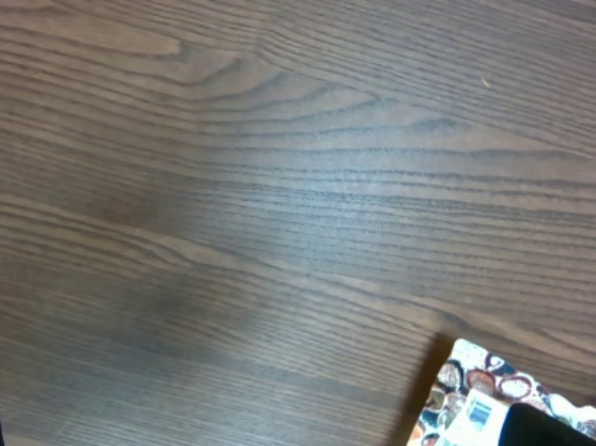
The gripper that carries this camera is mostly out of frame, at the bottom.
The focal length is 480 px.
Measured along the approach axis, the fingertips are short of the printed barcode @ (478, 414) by 7.2 inches.
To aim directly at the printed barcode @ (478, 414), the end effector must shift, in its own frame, down.
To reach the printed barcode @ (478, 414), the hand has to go right.
